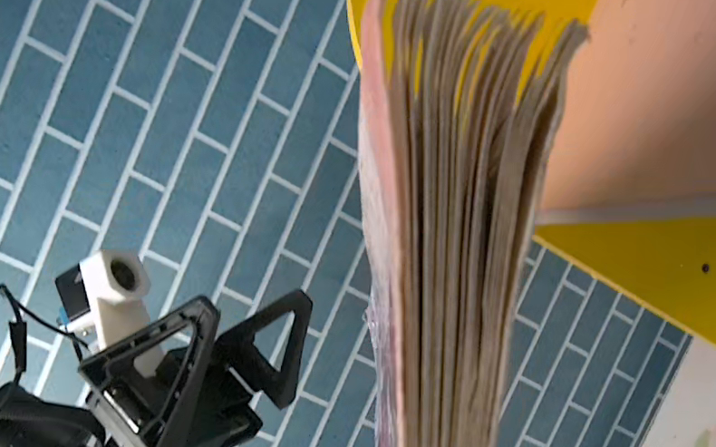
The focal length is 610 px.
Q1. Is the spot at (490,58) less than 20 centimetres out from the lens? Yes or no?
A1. yes

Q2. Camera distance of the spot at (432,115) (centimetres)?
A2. I'd estimate 8.2 centimetres.

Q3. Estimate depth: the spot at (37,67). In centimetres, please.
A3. Roughly 65.7 centimetres.

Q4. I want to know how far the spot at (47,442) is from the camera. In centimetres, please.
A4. Roughly 36.9 centimetres.

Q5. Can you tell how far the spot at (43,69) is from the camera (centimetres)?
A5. It's roughly 65.7 centimetres from the lens.

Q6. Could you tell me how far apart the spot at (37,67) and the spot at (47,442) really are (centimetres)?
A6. Straight line: 39.8 centimetres.

